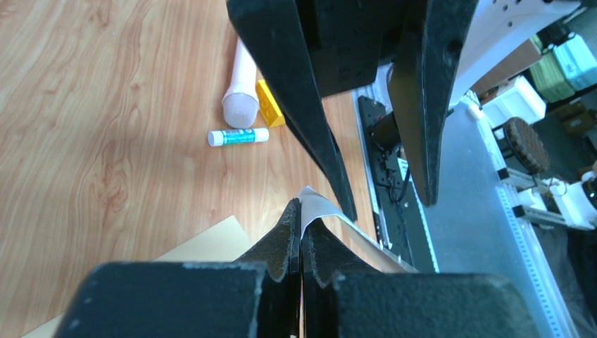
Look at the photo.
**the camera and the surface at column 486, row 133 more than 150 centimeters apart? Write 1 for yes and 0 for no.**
0

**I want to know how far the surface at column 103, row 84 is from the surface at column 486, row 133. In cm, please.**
Around 97.3 centimeters.

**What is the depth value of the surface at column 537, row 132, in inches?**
Looks like 149.2 inches.

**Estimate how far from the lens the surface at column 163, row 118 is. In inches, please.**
The camera is 14.7 inches from the surface at column 163, row 118.

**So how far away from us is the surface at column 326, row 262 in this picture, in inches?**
3.0 inches.

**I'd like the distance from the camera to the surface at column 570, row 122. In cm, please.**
Depth: 478.3 centimeters.

